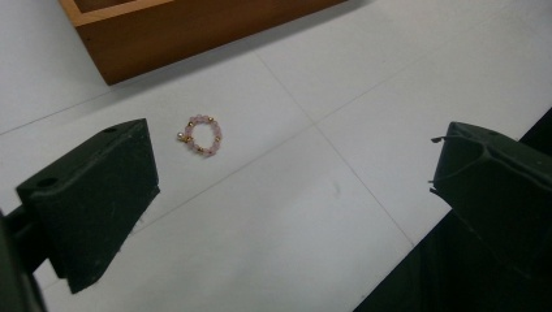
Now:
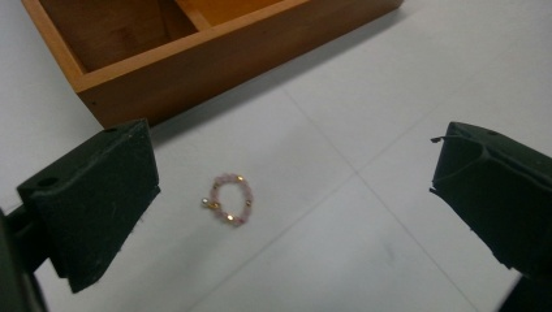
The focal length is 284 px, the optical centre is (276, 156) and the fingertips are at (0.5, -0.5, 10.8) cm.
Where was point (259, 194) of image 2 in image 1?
[228, 133]
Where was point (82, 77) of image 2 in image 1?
[80, 15]
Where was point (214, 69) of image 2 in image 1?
[193, 27]
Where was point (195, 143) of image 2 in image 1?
[175, 91]
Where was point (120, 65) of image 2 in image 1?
[113, 9]
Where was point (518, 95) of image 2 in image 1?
[466, 73]
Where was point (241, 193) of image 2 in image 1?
[212, 131]
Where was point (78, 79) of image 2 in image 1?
[76, 17]
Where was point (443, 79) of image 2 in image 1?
[399, 55]
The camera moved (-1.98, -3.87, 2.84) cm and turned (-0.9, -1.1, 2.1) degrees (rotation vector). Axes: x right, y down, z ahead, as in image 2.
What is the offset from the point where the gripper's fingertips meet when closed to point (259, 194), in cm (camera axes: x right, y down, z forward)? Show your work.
Same point in image 1: (228, 133)
Lens distortion: small
Without the rotation = (228, 133) rotated by (0.9, 1.1, -2.1) degrees = (233, 130)
Disparity in y = 130 - 194 = -64 px
Pixels from centre = 130 - 156 = -26 px
Depth = (focal length * move down - pixels from centre * move ahead) / disparity = (284 * (-3.87) - (-26) * 2.84) / (-64) = (-1099.08 - (-73.84)) / (-64) = -1025.24 / (-64) = 16.0 cm
Right of the camera = (x - centre x) * depth / focal length = (259 - 276) * 16.0 / 284 = -1.0 cm
Down from the camera = (y - centre y) * depth / focal length = (194 - 156) * 16.0 / 284 = 2.1 cm
Offset = (right, down, depth) - fingertips = (-1.0, 2.1, 16.0) - (0.5, -0.5, 10.8) = (-1.5, 2.6, 5.2) cm
Would the fingertips close on that exact spot? no
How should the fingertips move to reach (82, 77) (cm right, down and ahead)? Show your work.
Same point in image 1: (80, 15)
Lens distortion: small
Without the rotation = (80, 15) rotated by (0.9, 1.1, -2.1) degrees = (81, 18)
Disparity in y = 18 - 77 = -59 px
Pixels from centre = 18 - 156 = -138 px
Depth = (focal length * move down - pixels from centre * move ahead) / disparity = (284 * (-3.87) - (-138) * 2.84) / (-59) = (-1099.08 - (-391.92)) / (-59) = -707.16 / (-59) = 12.0 cm
Right of the camera = (x - centre x) * depth / focal length = (82 - 276) * 12.0 / 284 = -8.2 cm
Down from the camera = (y - centre y) * depth / focal length = (77 - 156) * 12.0 / 284 = -3.3 cm
Offset = (right, down, depth) - fingertips = (-8.2, -3.3, 12.0) - (0.5, -0.5, 10.8) = (-8.7, -2.8, 1.2) cm
Would the fingertips close on that exact spot? no
